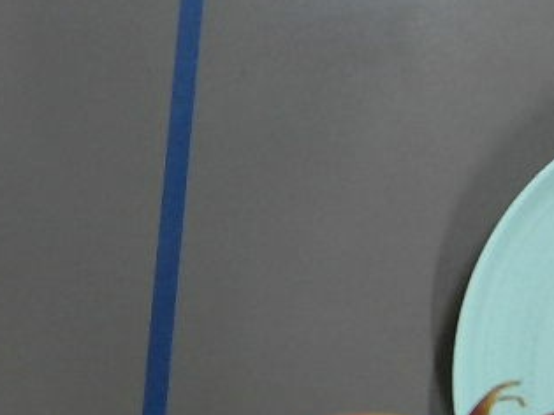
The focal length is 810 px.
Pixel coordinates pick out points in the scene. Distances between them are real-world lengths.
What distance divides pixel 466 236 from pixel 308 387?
0.095 meters

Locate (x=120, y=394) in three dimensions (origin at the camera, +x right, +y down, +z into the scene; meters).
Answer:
(-0.067, 0.080, 0.350)

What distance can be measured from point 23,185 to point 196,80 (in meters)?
0.087

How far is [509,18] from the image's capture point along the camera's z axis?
0.355 meters

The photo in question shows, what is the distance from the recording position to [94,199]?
355 mm

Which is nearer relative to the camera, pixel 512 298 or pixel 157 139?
pixel 512 298

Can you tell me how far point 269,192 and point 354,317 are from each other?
0.214 feet

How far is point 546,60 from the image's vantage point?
35.3cm

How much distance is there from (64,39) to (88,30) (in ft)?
0.037

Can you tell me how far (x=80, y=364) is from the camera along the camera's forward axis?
0.351m

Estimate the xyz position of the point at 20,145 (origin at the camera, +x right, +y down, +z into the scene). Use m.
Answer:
(-0.111, -0.027, 0.357)

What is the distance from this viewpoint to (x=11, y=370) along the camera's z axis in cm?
35.1

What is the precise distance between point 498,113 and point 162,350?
17.9cm

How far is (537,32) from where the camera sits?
35.4cm

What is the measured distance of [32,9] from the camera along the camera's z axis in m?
0.360

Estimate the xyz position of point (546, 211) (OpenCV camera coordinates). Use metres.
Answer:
(0.111, 0.002, 0.330)

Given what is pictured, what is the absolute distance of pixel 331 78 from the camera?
35.5 cm

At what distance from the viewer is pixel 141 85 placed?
1.171ft

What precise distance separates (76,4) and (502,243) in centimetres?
20.9

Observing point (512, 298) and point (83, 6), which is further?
point (83, 6)
